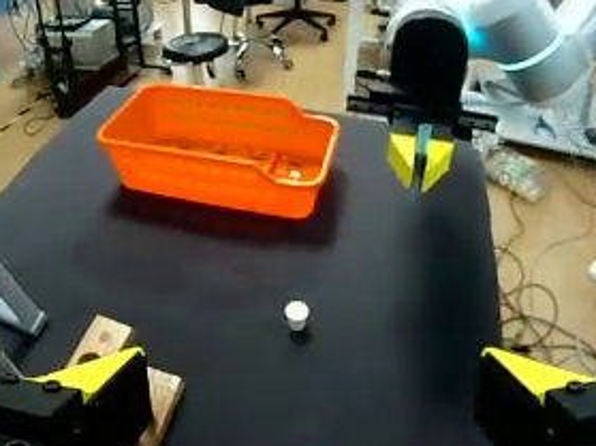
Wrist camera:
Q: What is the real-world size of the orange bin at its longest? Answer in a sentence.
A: It's about 12.4 in long.
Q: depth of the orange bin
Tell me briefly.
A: 20.0 in, roughly.
